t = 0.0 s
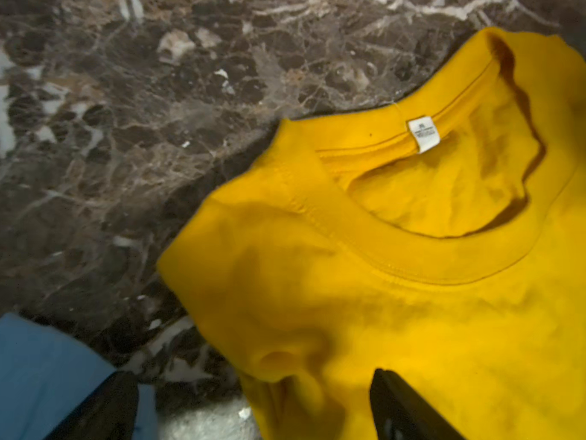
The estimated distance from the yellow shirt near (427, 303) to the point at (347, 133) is 82mm.
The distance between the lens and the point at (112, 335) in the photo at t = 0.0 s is 104mm.
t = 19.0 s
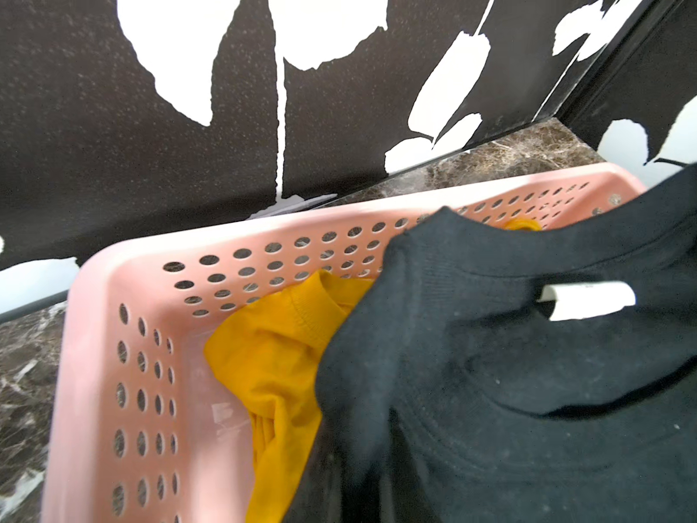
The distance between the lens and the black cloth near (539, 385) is 110mm.
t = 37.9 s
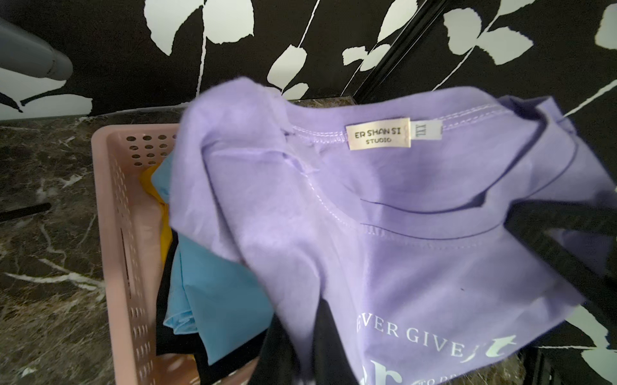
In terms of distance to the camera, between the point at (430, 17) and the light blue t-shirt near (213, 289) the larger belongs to the point at (430, 17).
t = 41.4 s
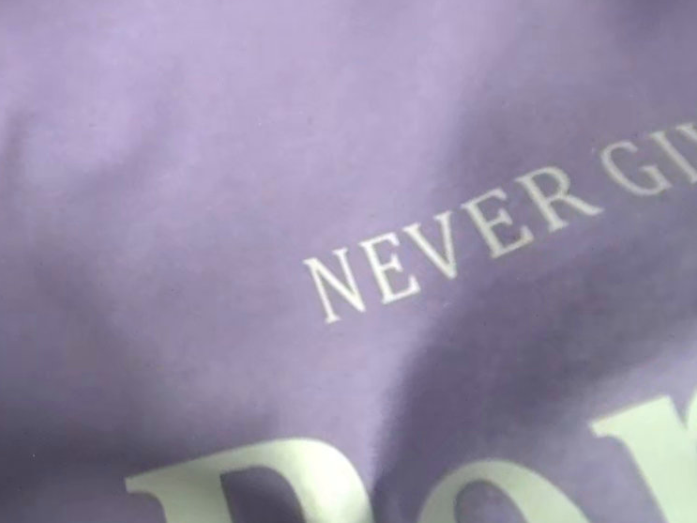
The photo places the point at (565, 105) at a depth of 121mm.
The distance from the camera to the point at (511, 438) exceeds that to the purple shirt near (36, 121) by 20mm.
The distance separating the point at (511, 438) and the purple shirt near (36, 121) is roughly 88mm.
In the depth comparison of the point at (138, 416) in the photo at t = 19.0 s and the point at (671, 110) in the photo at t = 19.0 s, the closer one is the point at (138, 416) in the photo at t = 19.0 s.
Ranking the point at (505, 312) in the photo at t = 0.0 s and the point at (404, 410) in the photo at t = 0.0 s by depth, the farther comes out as the point at (505, 312) in the photo at t = 0.0 s.
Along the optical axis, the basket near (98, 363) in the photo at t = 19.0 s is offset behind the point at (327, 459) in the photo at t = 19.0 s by 29mm.
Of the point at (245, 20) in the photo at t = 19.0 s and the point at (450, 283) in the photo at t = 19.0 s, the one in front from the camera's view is the point at (450, 283) in the photo at t = 19.0 s.
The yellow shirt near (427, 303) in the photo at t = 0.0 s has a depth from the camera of 142mm.
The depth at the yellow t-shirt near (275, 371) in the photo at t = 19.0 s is 152mm.
